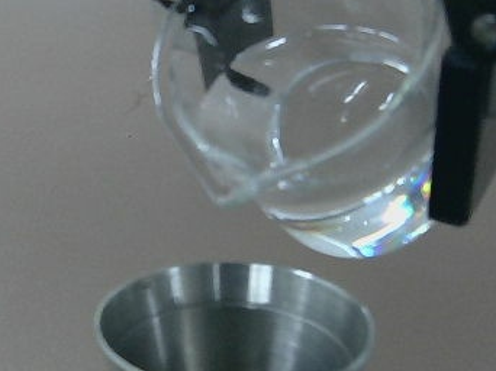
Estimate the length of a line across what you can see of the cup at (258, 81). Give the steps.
Real span ≈ 5.3 cm
Opposite edges: (153, 74), (435, 95)
Apparent span = √((435 − 153)² + (95 − 74)²) = 283 px
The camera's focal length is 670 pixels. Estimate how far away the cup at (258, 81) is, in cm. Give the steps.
Distance = focal length × real span / apparent span = 670 × 5.3 / 283 = 12.5 cm
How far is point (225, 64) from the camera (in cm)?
13.7
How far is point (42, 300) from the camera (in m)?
0.346
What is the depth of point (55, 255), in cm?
36.8
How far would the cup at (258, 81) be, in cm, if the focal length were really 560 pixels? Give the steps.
Distance = focal length × real span / apparent span = 560 × 5.3 / 283 = 10.5 cm
